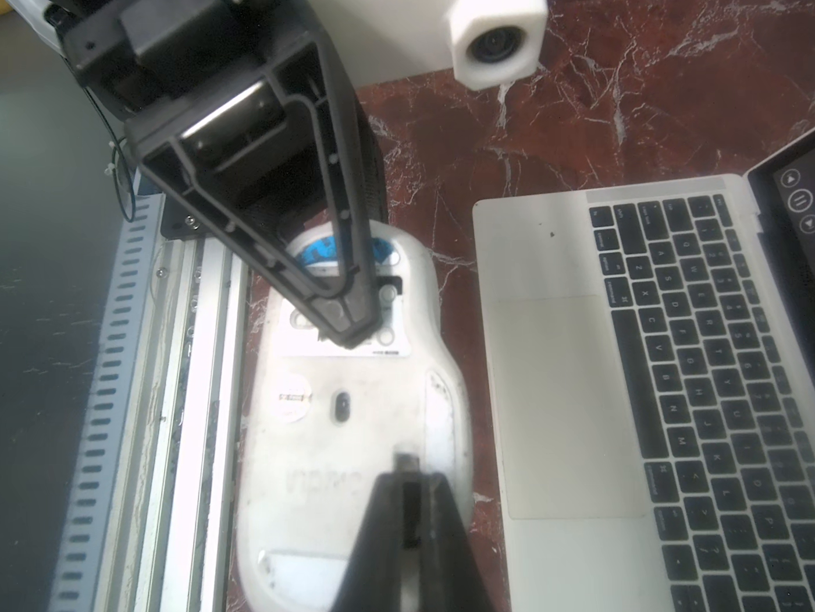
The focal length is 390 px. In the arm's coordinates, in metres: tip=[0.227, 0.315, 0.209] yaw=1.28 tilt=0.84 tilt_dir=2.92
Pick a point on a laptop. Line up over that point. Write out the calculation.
Laptop: pixel (729, 328)
Where the gripper would land: (431, 455)
Error right in the picture ≈ 0.210 m
Error up in the picture ≈ 0.080 m
Picture right, in the arm's axes = (cos(yaw), sin(yaw)) = (cos(1.28), sin(1.28)) = (0.287, 0.958)
Picture up, in the arm's axes = (-sin(yaw), cos(yaw)) = (-0.958, 0.287)
Move = error right × picture right + error up × picture up = 0.210 × (0.287, 0.958) + 0.080 × (-0.958, 0.287) = (-0.016, 0.224) m
New position = tip + move = (0.227, 0.315) + (-0.016, 0.224) = (0.211, 0.539) m
Length of the move = √((-0.016)² + 0.224²) = 0.225 m
Lined up to begin with (within 0.02 m)? 0.225 ≥ 0.02, so no
